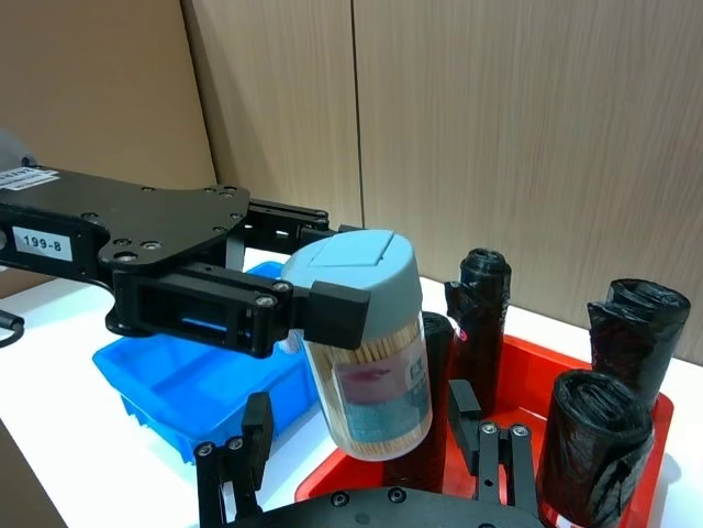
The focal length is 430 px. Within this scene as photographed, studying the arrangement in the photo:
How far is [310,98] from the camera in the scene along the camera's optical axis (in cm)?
67.0

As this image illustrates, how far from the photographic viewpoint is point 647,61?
0.388 m

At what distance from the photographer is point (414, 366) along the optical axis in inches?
6.29

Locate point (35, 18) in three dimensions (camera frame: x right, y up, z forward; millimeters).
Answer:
(-447, 351, 612)

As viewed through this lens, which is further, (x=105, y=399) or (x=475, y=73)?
(x=475, y=73)

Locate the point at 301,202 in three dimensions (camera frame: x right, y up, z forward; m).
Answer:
(-0.086, 0.110, 0.777)

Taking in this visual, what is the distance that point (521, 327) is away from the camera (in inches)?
21.20

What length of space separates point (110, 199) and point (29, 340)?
1.795ft

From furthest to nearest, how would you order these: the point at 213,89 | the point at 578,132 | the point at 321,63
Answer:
the point at 213,89 → the point at 321,63 → the point at 578,132

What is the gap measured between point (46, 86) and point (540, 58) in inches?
26.91

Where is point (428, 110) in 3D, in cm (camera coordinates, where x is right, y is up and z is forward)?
(10.1, 19.6, 54.9)

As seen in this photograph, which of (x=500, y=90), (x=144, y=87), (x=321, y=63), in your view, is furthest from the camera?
(x=144, y=87)

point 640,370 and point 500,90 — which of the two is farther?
point 500,90

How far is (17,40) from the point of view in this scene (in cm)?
60.3

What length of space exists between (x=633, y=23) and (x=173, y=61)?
0.710 meters

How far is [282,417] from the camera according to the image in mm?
402

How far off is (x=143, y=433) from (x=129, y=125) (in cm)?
55.4

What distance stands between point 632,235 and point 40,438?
0.636 meters

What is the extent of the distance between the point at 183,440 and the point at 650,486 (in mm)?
335

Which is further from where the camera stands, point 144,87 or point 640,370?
point 144,87

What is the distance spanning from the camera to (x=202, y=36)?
77.0 cm

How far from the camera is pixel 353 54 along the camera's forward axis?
588mm

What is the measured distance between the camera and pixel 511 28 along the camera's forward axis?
451mm
